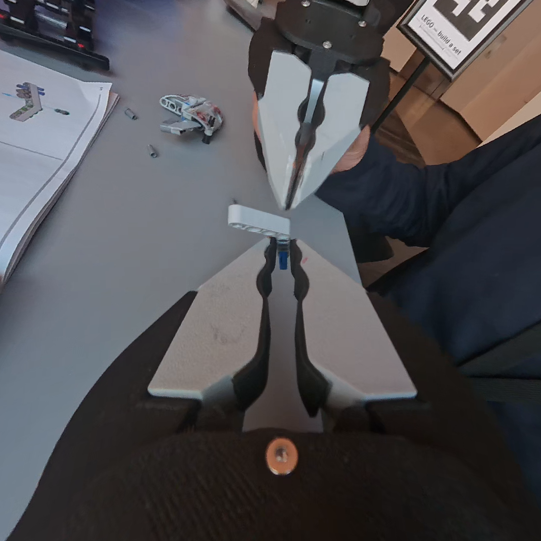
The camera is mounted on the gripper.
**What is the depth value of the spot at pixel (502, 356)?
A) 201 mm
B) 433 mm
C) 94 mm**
A

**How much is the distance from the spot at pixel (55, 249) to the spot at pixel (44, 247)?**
5 mm

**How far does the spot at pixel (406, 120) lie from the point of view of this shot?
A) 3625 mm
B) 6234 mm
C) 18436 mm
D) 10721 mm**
A

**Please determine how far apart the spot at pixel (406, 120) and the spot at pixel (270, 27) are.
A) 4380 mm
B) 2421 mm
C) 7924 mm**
A

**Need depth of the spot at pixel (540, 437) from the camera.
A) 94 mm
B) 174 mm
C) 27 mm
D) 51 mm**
B

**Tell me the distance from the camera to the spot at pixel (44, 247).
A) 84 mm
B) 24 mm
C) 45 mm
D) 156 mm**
D

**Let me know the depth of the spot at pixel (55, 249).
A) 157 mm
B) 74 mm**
A

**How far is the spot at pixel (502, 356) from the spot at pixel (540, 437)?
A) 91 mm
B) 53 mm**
B

